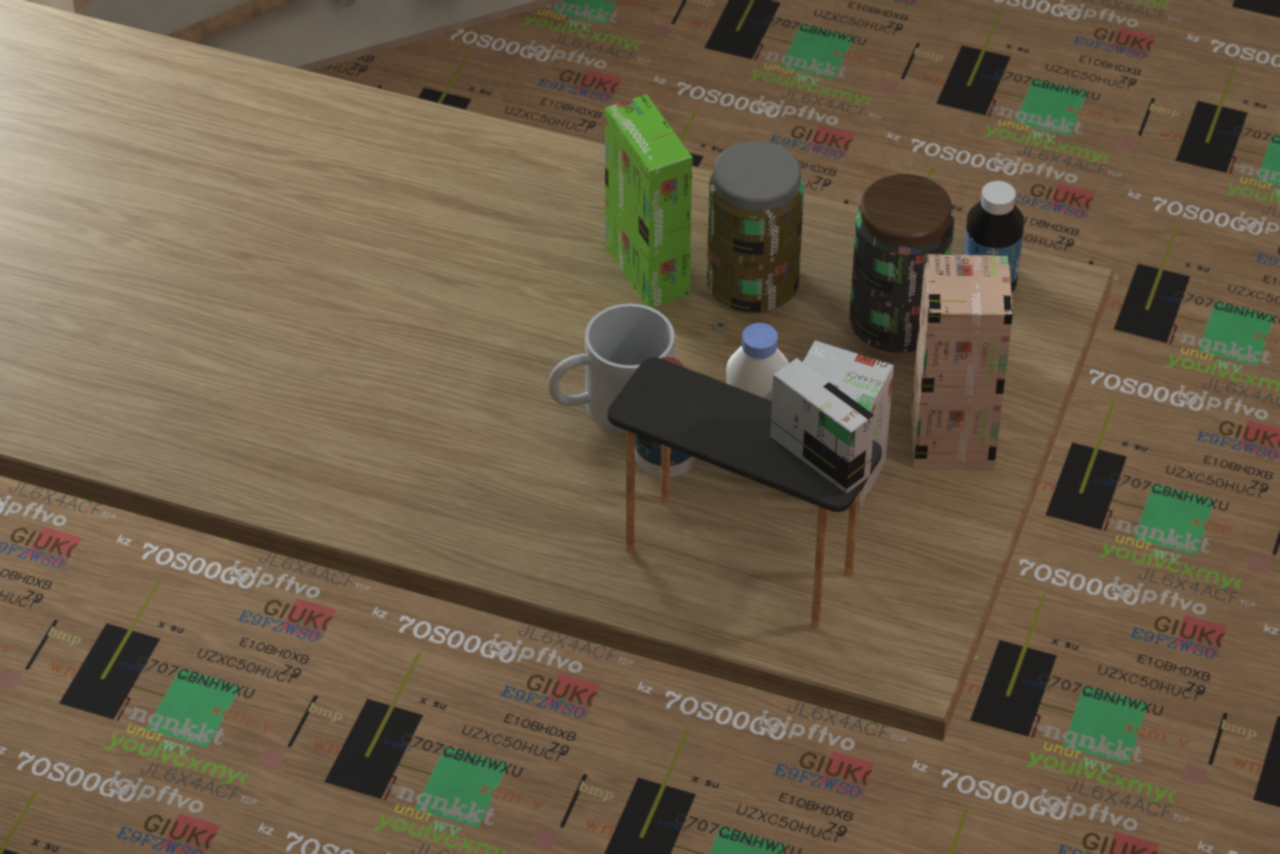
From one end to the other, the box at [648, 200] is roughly 0.19 meters.
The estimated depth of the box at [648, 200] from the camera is 3.06 meters.
